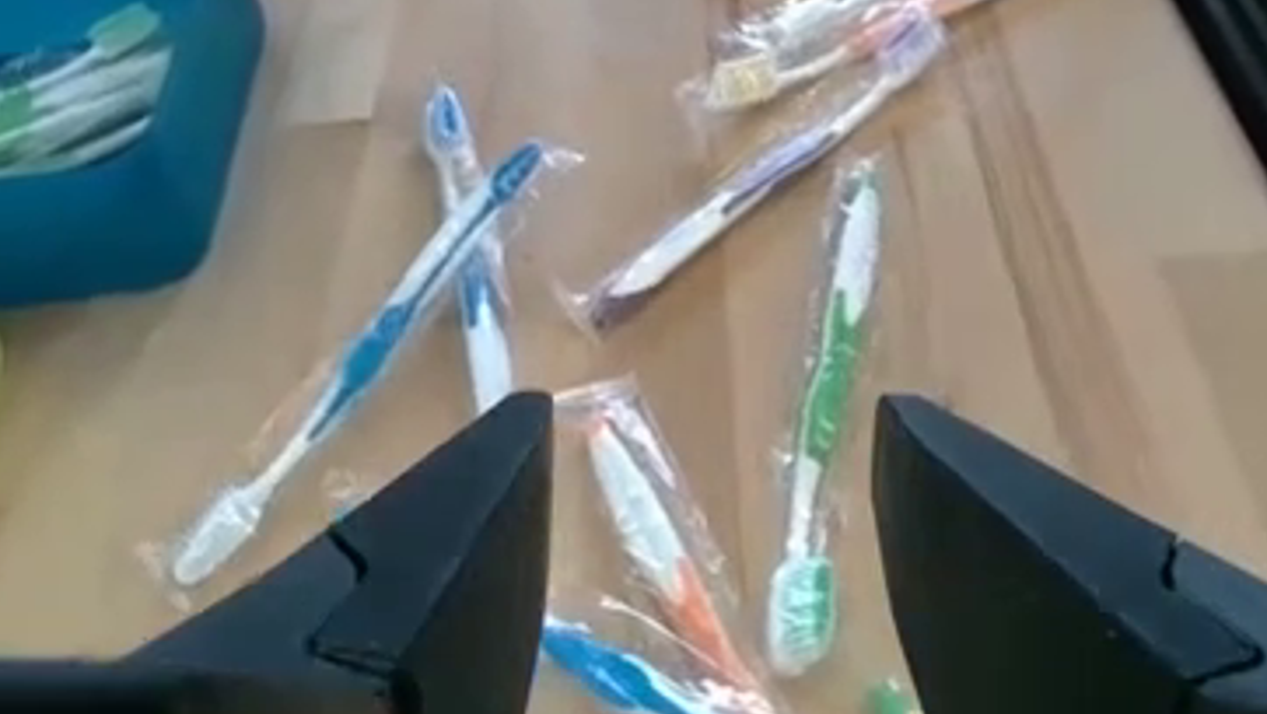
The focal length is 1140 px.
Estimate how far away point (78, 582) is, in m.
0.339
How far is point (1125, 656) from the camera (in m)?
0.064
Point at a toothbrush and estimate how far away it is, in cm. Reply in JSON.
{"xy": [225, 526], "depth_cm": 33.8}
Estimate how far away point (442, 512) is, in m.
0.078
